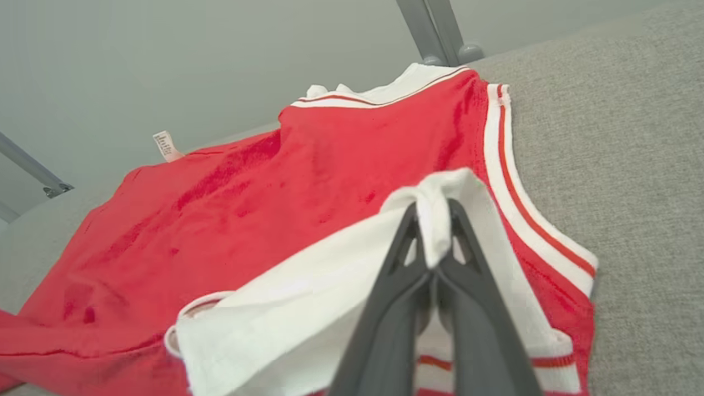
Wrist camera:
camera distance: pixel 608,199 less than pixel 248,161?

yep

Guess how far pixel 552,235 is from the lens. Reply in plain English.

From the viewpoint of this photo, pixel 552,235 is 166 millimeters away.

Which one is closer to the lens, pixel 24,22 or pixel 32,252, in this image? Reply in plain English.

Looking at pixel 24,22 and pixel 32,252, what sits nearer the lens is pixel 32,252.

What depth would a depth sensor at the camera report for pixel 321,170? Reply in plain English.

In camera coordinates, pixel 321,170 has a depth of 266 millimeters.

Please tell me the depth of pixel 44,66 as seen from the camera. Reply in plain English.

Pixel 44,66 has a depth from the camera of 796 millimeters.

